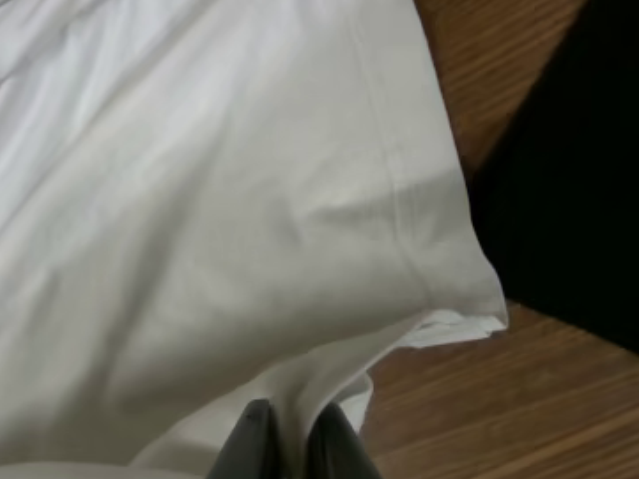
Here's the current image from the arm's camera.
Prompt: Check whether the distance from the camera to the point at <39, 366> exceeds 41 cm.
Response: no

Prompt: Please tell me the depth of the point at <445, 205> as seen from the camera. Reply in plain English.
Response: About 21.2 cm from the camera.

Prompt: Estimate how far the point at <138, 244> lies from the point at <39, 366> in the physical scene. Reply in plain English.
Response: ~7.6 cm

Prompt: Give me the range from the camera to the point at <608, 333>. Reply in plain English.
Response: About 21.3 cm.

